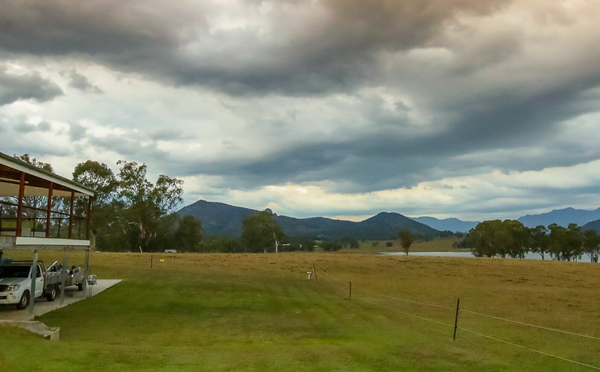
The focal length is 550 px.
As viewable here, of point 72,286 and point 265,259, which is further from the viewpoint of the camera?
point 265,259

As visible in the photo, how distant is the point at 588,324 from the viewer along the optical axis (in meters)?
25.0

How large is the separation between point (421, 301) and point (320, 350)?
19.2m

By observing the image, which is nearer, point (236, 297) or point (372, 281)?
point (236, 297)

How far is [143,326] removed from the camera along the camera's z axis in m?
22.6

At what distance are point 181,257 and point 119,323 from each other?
50668 mm

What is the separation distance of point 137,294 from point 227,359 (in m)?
18.8

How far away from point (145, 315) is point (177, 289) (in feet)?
31.1

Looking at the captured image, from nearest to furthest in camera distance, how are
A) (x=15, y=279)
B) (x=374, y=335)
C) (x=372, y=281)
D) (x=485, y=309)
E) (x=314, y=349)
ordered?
1. (x=314, y=349)
2. (x=374, y=335)
3. (x=15, y=279)
4. (x=485, y=309)
5. (x=372, y=281)

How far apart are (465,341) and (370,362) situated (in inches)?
250

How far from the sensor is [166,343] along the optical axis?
18.5 metres

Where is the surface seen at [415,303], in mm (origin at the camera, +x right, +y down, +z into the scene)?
(7157, 7181, 33071)

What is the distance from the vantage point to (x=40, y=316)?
943 inches

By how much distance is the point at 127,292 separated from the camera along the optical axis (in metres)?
32.7

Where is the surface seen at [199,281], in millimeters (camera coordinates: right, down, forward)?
(-6832, 6680, 40211)

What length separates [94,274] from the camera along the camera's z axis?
1568 inches

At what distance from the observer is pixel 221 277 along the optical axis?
4476cm

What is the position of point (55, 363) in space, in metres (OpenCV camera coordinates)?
(-5.28, 3.89, 13.10)

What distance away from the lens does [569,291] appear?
140 feet

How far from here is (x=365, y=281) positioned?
4909 cm

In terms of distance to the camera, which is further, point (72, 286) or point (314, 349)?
point (72, 286)

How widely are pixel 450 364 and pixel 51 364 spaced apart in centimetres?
990

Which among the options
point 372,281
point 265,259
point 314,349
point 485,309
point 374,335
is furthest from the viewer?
point 265,259
